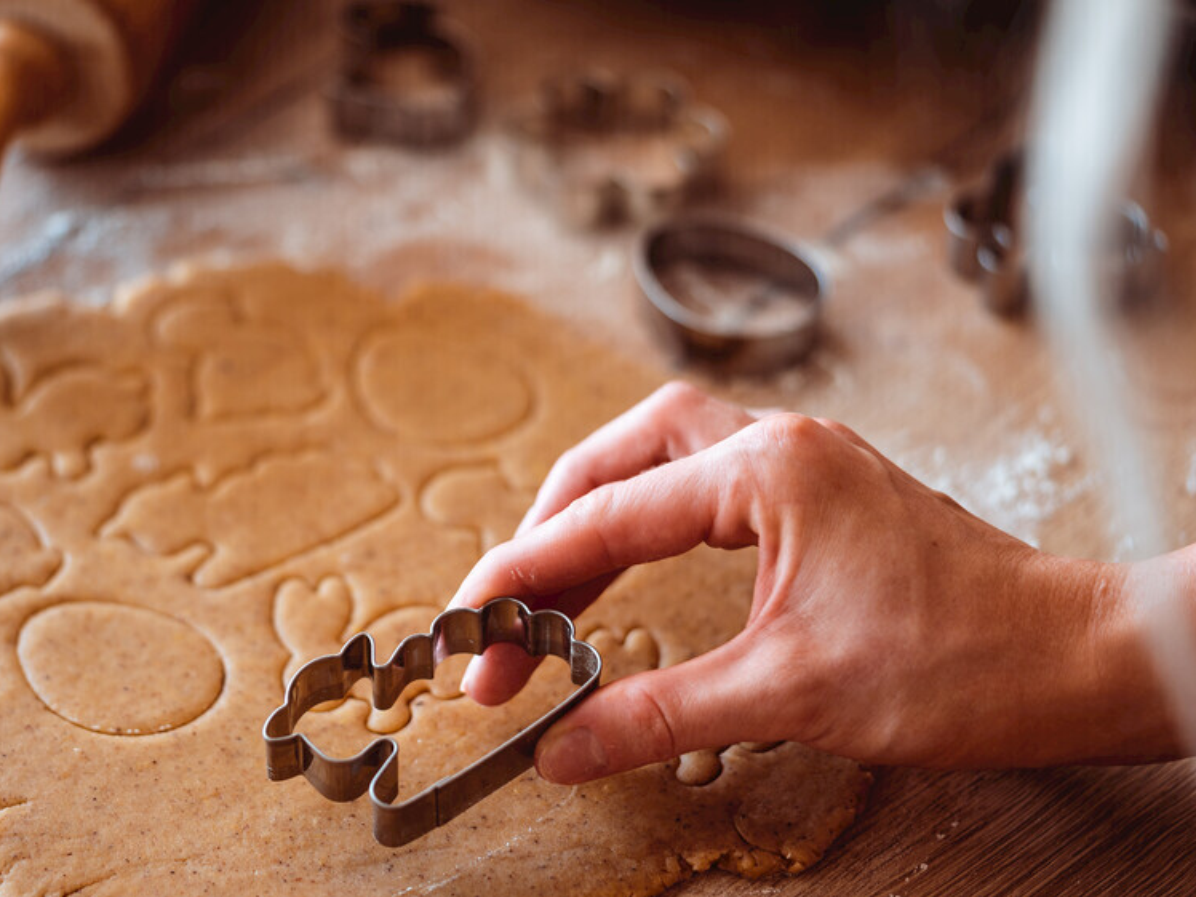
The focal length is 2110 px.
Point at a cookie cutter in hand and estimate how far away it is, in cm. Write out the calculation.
Position in the image: (389, 691)
Endpoints: (271, 779), (586, 641)
Span in pixels = √((586 − 271)² + (779 − 641)²) = 344 px
Physical span ≈ 8.2 cm
Distance from the camera = focal length × physical span / span in pixels = 2110 × 8.2 / 344 = 50.3 cm
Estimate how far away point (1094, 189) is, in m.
0.710
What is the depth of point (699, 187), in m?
0.727
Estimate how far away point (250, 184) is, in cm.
71.6
